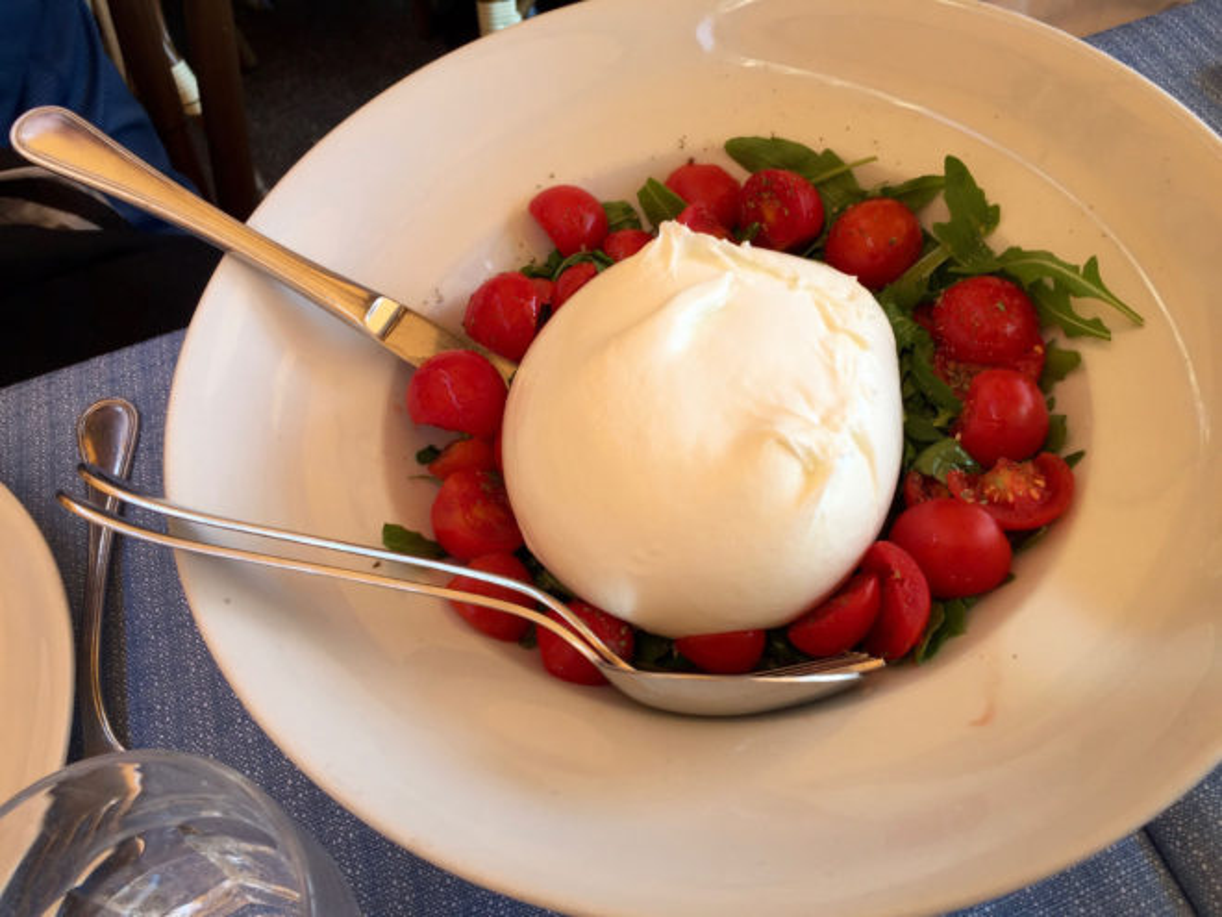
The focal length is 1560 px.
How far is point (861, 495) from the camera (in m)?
0.39
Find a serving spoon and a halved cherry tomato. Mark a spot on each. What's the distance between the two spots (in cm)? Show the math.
Serving spoon: at (578, 632), depth ~ 37.2 cm
Halved cherry tomato: at (1019, 491), depth ~ 39.1 cm
Offset across the image ~ 11.5 cm
Depth offset = 39.1 - 37.2 = 1.9 cm
Total distance = sqrt(offset across the image**2 + depth offset**2) = sqrt(11.5**2 + 1.9**2) = 11.7 cm
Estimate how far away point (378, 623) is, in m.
0.38
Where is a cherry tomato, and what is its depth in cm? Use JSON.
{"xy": [954, 547], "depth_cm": 38.0}
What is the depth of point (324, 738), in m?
0.34
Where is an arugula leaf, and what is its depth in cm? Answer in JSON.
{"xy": [1061, 276], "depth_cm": 39.6}
